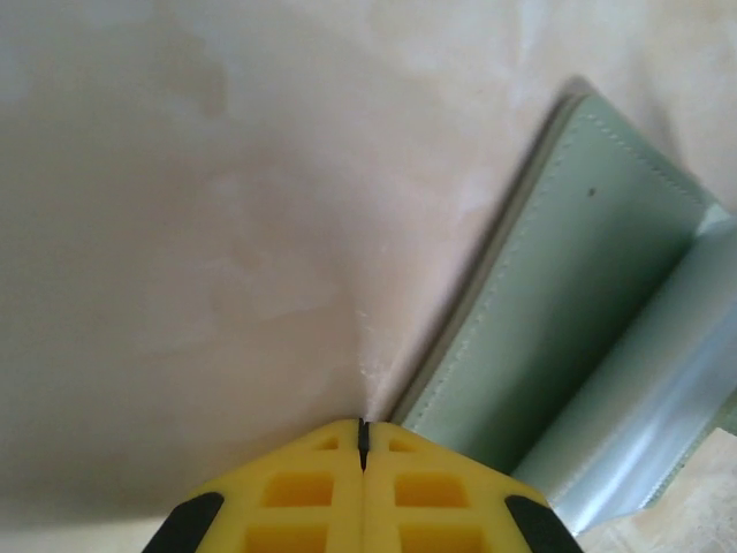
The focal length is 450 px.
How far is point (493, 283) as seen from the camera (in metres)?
0.09

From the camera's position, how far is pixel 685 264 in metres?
0.11

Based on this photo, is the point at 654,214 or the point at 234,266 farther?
the point at 654,214

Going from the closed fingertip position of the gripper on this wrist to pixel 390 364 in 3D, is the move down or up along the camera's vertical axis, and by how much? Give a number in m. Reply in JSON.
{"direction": "up", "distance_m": 0.017}

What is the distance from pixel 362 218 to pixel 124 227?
0.03 meters

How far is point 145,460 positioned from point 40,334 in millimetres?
28

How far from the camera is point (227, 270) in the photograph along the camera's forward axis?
67 millimetres

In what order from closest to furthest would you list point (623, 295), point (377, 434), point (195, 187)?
point (195, 187)
point (377, 434)
point (623, 295)

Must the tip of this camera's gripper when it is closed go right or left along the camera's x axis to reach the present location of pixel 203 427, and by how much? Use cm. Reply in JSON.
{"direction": "left", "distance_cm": 2.8}

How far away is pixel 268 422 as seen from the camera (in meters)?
0.08

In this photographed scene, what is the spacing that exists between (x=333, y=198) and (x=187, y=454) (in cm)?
5.1

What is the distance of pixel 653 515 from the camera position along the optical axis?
0.21m

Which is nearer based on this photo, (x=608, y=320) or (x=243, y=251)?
(x=243, y=251)

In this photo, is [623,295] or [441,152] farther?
[623,295]

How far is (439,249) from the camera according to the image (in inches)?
3.28

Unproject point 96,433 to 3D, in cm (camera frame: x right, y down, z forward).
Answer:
(-4.1, 2.4, 6.9)

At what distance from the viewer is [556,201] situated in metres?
0.09

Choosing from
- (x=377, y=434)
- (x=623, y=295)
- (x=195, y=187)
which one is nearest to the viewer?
(x=195, y=187)

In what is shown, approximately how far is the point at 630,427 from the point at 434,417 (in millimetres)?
52

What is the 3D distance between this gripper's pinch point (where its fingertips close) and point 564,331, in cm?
5.3

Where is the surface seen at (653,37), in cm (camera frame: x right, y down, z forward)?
(5.5, -4.5, 8.4)

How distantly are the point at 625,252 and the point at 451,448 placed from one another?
6.1 cm

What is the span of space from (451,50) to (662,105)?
0.06 meters

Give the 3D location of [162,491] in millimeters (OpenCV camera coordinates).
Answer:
(-35, 37, 79)

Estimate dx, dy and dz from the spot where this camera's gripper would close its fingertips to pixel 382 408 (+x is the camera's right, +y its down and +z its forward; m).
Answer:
(0.004, -0.007, 0.002)

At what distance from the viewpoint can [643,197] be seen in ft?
0.32

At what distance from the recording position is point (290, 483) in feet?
0.23
